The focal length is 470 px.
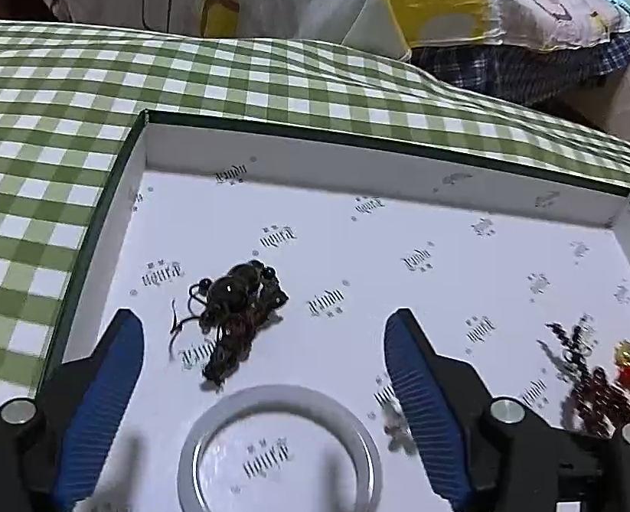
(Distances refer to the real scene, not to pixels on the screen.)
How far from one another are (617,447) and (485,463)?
0.088 feet

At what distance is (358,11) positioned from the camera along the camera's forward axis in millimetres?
414

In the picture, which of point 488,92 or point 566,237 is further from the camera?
point 488,92

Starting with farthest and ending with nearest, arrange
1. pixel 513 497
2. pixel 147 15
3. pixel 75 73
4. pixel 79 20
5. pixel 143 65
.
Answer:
pixel 79 20, pixel 147 15, pixel 143 65, pixel 75 73, pixel 513 497

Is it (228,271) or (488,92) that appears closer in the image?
(228,271)

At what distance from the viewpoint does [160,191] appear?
0.230 m

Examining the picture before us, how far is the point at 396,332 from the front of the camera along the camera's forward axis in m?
0.115

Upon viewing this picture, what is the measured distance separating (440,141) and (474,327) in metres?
0.156

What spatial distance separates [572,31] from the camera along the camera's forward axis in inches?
32.96

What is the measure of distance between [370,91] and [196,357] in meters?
0.248

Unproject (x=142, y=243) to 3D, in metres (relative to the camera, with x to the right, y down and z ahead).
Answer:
(-0.079, -0.005, 0.207)

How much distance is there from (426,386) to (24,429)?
0.077 m

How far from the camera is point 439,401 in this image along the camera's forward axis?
8.7cm

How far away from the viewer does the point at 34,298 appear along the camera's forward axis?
0.572 ft

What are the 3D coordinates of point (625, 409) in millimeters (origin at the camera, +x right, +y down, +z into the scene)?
(156, 81, 189)

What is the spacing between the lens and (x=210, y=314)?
0.181 metres

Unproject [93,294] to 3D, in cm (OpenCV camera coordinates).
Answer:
(-8.5, 1.6, 16.8)

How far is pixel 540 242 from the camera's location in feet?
0.900

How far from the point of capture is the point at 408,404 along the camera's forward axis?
0.103m

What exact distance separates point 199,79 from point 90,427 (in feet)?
0.926

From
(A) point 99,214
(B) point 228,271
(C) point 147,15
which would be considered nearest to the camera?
(A) point 99,214

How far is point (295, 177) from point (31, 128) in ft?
0.543
